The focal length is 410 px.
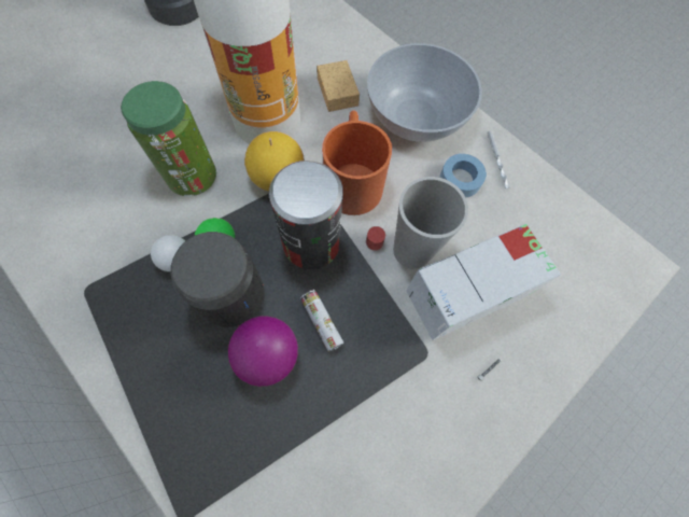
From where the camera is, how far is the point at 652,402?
1273mm

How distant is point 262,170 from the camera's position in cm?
45.1

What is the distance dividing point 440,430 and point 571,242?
27.4 cm

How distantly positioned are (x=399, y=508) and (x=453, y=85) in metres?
0.50

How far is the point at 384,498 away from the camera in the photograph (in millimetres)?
386

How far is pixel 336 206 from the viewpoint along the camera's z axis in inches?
14.25

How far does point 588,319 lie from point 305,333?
0.32 meters

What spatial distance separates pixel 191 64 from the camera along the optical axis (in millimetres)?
578

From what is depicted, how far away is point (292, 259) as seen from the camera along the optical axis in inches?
17.71

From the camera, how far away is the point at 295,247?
0.41 metres

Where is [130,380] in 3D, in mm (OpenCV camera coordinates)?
(-217, 124, 414)

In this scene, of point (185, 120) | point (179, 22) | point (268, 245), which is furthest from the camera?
point (179, 22)

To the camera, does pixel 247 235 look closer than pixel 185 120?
No

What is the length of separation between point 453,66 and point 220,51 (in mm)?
302

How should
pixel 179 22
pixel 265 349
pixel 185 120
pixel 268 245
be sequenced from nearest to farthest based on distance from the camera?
pixel 265 349
pixel 185 120
pixel 268 245
pixel 179 22

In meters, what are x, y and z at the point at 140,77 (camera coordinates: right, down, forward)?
(-0.284, -0.252, 0.566)

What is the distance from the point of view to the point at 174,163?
0.43 meters

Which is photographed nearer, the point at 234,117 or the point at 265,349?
the point at 265,349

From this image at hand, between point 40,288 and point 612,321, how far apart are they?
25.12 inches

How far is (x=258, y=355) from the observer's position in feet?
1.19

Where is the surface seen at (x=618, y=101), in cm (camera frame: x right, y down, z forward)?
(116.2, -66.4, 172.7)

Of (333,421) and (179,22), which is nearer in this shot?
(333,421)

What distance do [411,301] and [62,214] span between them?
0.42 m
